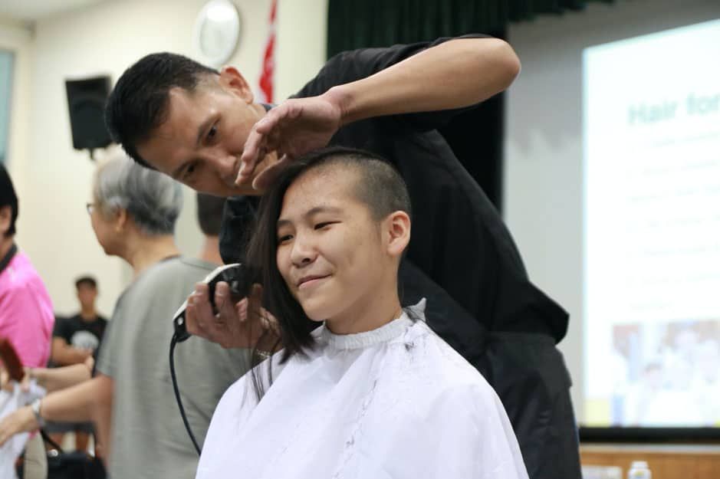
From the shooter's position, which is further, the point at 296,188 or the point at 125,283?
the point at 125,283

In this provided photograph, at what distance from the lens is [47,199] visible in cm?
798

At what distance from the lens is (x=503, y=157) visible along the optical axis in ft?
17.5

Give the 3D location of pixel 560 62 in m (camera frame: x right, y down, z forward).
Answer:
(1.04, -0.92, 5.15)

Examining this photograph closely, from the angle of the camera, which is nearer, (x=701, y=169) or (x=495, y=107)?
(x=701, y=169)

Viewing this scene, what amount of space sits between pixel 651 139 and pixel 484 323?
10.9ft

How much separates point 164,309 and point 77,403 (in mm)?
328

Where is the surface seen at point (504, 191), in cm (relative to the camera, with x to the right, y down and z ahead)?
(78, -25, 532)

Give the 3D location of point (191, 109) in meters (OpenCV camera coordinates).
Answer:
(-0.28, -0.22, 1.66)

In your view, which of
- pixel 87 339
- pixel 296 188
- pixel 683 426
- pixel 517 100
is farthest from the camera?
pixel 87 339

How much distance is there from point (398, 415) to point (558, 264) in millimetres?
3961

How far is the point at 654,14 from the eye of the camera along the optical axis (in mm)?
4801

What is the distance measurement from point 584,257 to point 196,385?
3333 mm

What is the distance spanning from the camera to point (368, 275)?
130 centimetres

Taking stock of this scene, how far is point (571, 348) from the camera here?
488 centimetres

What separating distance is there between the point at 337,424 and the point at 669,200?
3.63 meters

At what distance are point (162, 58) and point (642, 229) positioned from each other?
339cm

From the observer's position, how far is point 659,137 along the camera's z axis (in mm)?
4637

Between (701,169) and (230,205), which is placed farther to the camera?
(701,169)

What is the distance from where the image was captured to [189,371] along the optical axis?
1944 millimetres

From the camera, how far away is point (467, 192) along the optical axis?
1604 mm

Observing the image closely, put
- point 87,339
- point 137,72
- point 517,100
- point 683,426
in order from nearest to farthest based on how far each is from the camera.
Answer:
point 137,72, point 683,426, point 517,100, point 87,339

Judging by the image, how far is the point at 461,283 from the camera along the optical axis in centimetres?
161
